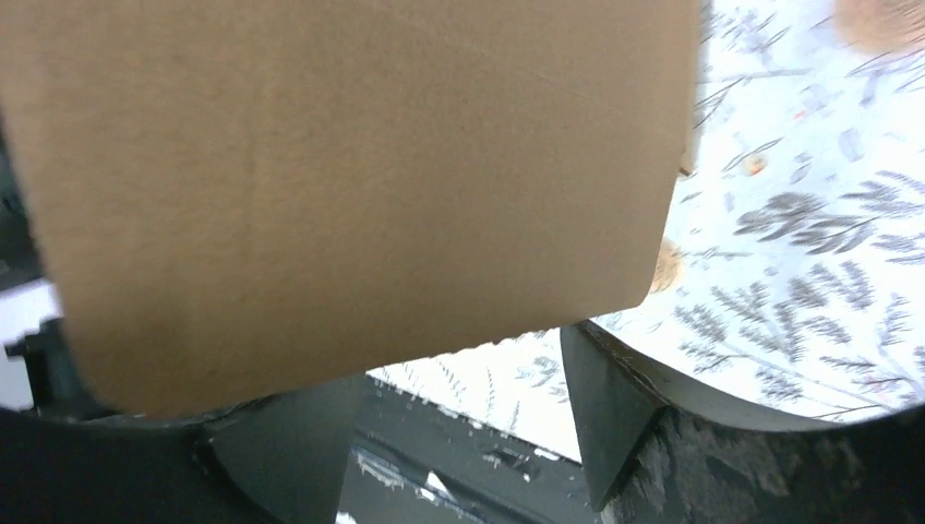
**Left/right offset of the cardboard at x=348, y=185 with respect to the end effector? Reply in plain English.**
Should be 20 mm left.

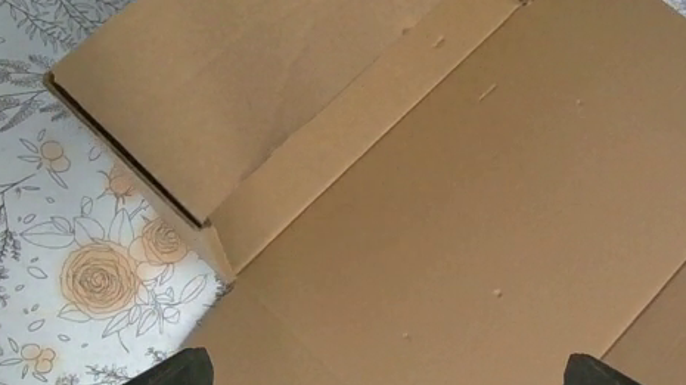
**Left/right offset of the box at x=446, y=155 with respect to the end effector? Reply in plain English.**
Should be 29 mm right.

